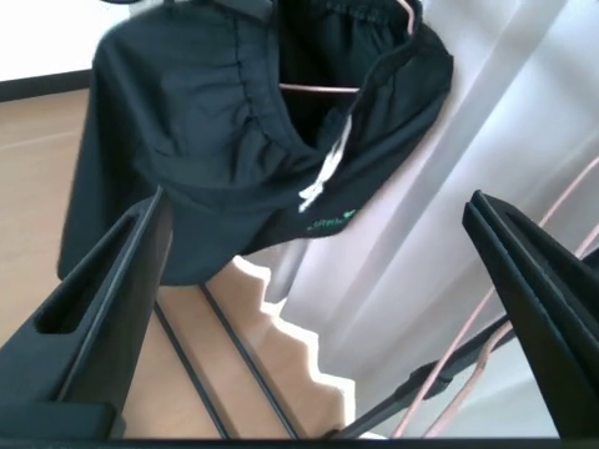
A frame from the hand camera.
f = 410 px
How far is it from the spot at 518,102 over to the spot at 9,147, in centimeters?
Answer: Roughly 172.7 centimeters in a straight line.
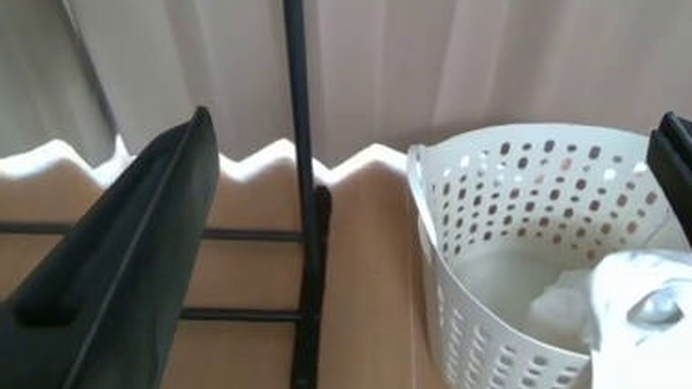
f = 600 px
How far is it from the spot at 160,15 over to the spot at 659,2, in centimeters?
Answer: Roughly 82.8 centimeters in a straight line.
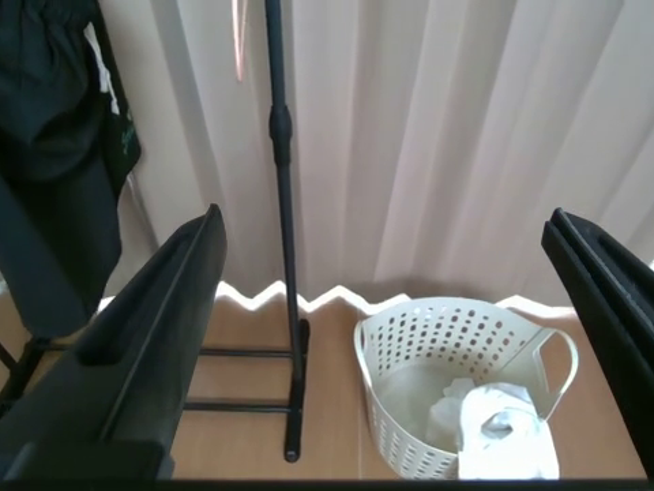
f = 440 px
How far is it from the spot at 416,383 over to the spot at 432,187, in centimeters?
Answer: Roughly 55.9 centimeters in a straight line.
